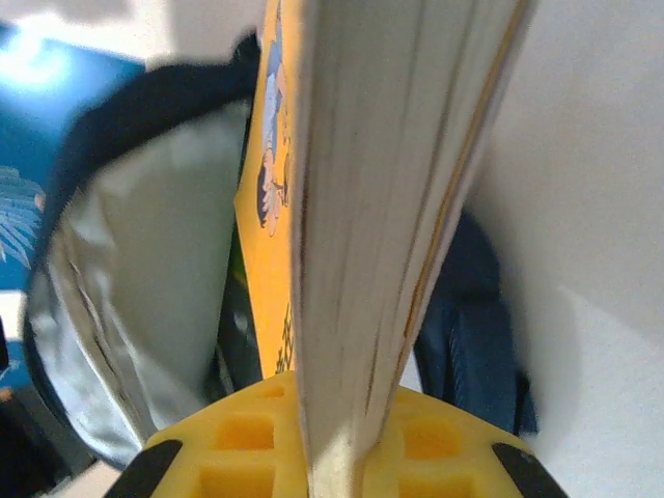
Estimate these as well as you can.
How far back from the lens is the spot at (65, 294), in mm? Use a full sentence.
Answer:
Along the camera's viewing axis, the spot at (65, 294) is 181 millimeters out.
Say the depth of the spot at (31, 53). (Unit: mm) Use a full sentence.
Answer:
The z-distance from the camera to the spot at (31, 53) is 443 millimeters.
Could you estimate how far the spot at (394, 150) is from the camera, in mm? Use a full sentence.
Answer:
Along the camera's viewing axis, the spot at (394, 150) is 49 millimeters out.
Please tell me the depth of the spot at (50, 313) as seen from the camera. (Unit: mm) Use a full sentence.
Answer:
From the viewpoint of this photo, the spot at (50, 313) is 187 millimeters away.
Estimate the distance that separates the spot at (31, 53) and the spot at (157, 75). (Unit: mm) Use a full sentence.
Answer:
Taking depth into account, the spot at (31, 53) and the spot at (157, 75) are 352 millimeters apart.
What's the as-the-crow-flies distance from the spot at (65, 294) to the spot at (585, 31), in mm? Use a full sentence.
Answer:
The segment joining the spot at (65, 294) and the spot at (585, 31) has a length of 286 millimeters.
